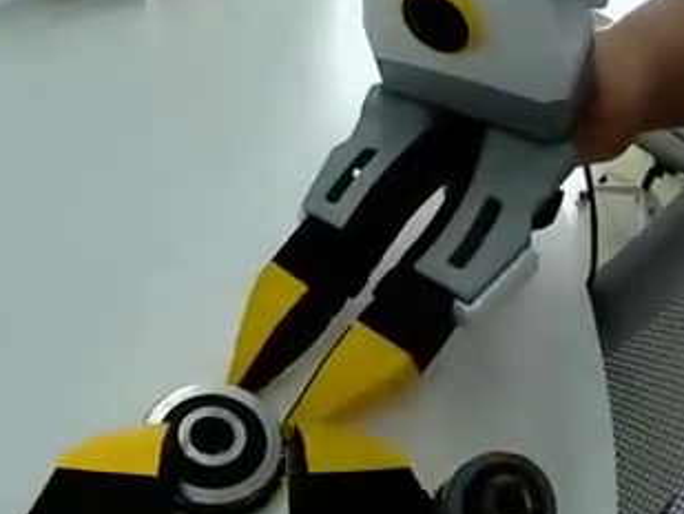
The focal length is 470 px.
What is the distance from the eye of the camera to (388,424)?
16.2 centimetres

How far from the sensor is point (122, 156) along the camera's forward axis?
0.254 m

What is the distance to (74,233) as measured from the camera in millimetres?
197

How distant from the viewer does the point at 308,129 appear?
1.053ft

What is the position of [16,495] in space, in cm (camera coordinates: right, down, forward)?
(-9.5, 7.9, 10.6)

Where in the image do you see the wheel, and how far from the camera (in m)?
(218, 446), 0.122 m

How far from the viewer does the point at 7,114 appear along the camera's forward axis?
27.0 centimetres

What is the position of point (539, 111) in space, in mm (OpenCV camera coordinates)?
(64, -43, 135)

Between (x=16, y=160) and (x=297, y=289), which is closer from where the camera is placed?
(x=297, y=289)

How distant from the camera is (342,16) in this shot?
634 mm

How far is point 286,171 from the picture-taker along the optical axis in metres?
0.273

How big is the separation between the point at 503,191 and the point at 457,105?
0.119 feet

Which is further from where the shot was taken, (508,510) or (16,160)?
(16,160)

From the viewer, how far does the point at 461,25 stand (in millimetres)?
122

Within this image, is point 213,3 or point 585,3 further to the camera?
point 213,3

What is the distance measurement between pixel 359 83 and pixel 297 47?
0.104m

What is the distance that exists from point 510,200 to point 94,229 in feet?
0.600

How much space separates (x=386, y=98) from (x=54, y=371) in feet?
0.540
